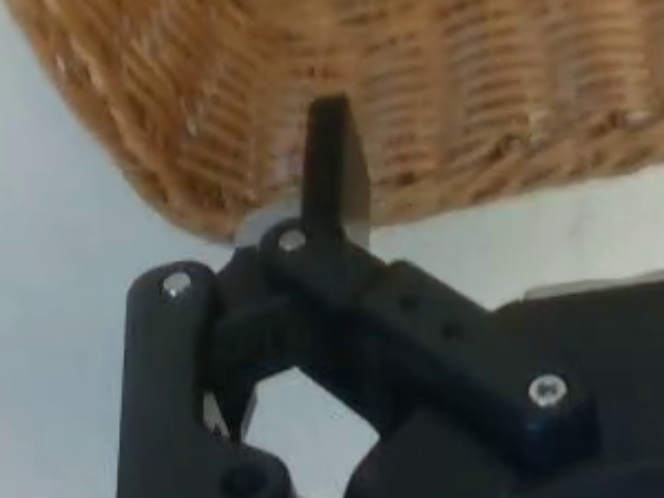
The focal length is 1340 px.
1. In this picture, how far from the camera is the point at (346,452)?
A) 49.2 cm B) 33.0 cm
A) 49.2 cm
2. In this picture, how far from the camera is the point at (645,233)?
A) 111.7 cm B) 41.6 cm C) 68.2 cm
B) 41.6 cm
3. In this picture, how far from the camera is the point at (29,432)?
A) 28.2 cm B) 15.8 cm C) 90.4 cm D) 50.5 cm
D) 50.5 cm
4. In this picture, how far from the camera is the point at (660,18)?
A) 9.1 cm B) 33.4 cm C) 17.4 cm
B) 33.4 cm
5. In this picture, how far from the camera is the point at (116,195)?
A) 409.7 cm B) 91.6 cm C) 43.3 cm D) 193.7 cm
C) 43.3 cm
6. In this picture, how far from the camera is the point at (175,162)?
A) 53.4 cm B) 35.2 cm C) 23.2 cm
B) 35.2 cm
